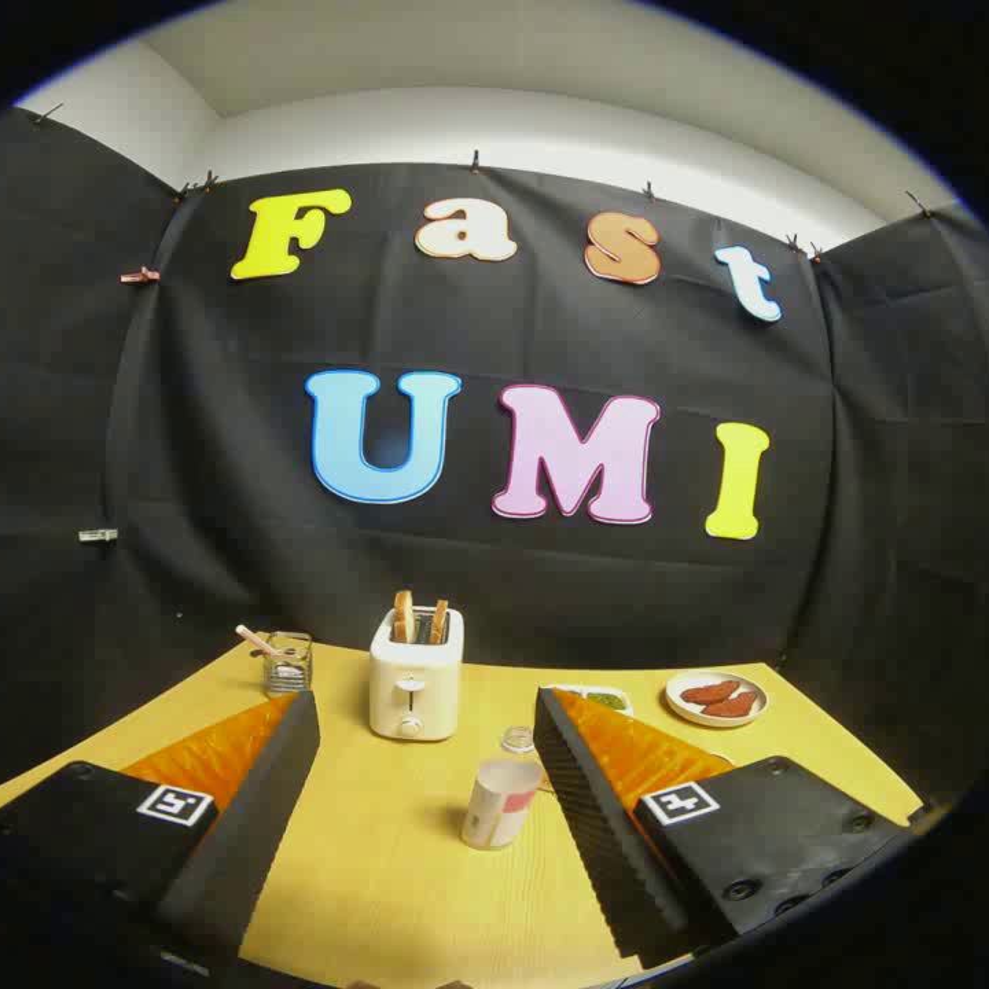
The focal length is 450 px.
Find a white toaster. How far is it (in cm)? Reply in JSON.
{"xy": [415, 668], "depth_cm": 52.7}
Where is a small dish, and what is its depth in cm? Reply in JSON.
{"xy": [683, 681], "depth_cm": 68.8}
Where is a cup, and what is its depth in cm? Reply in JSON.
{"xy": [507, 780], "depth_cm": 31.1}
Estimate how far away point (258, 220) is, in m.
0.831
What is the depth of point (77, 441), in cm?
69.7
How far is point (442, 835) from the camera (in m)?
0.360
